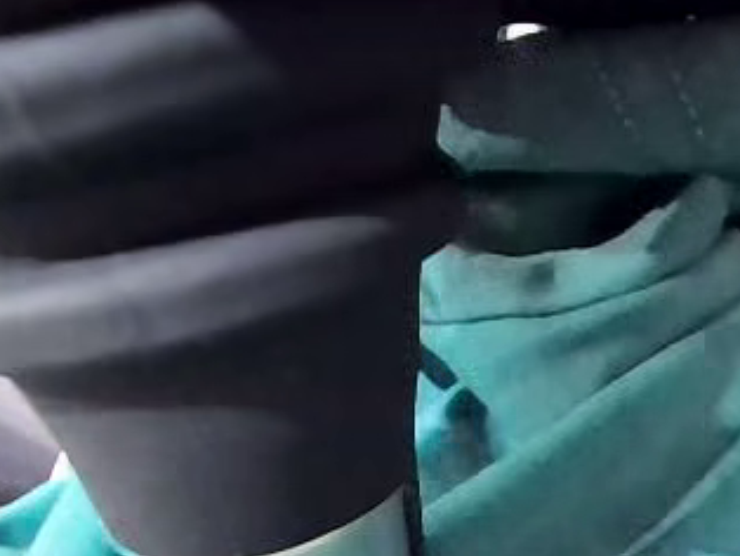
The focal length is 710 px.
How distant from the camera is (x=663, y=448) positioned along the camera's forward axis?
87 mm

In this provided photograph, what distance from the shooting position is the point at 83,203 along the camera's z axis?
1.96 inches

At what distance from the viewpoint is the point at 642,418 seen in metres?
0.09

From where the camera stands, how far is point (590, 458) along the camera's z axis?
8.6 cm

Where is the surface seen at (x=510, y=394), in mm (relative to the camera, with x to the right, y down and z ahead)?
(19, 15, 92)

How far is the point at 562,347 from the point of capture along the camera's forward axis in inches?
3.57

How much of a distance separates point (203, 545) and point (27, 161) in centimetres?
3.1

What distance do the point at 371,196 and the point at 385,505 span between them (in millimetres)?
26

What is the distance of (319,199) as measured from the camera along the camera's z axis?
53 millimetres

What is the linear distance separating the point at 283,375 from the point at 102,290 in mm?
13

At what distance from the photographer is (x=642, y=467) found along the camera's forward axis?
8.6 cm

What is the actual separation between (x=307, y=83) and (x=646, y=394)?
0.06m

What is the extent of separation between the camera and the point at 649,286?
8.9 cm

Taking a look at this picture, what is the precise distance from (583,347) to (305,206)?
5.2 cm

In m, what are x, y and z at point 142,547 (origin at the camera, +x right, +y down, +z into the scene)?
(-0.019, 0.022, 0.059)

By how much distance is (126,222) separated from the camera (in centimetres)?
5.1

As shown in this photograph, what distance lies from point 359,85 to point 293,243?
0.038 ft

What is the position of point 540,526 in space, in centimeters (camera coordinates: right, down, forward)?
(2.1, 3.1, 8.4)
